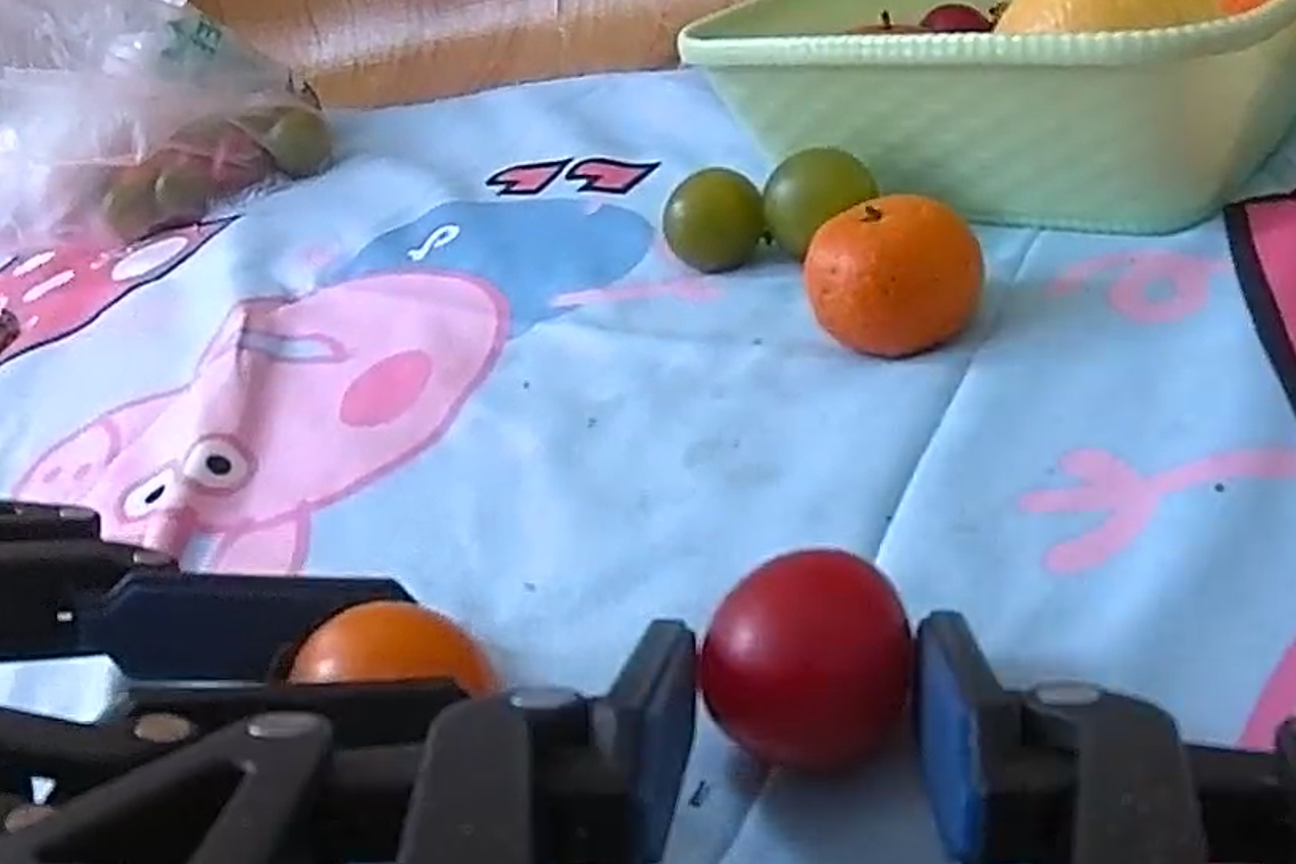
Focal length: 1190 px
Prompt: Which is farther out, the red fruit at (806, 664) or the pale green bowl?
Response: The pale green bowl.

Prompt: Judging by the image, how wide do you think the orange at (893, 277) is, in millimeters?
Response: Roughly 38 millimetres.

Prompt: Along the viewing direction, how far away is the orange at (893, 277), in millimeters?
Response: Roughly 245 millimetres.

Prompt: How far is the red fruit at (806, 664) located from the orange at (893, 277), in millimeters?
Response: Roughly 122 millimetres.

